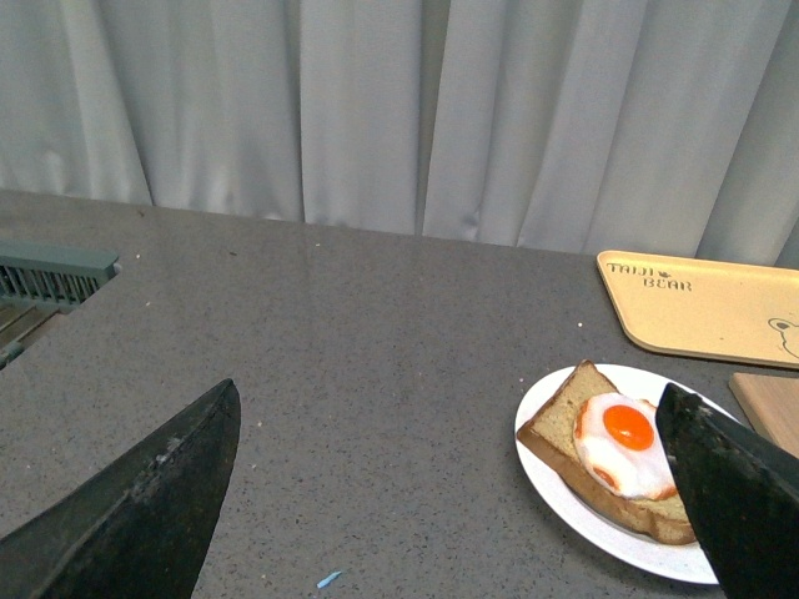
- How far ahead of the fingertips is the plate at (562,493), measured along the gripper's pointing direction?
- Around 6.7 inches
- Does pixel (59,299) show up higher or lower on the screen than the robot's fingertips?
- Higher
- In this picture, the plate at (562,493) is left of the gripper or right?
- Right
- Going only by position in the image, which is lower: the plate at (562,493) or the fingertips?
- The plate at (562,493)
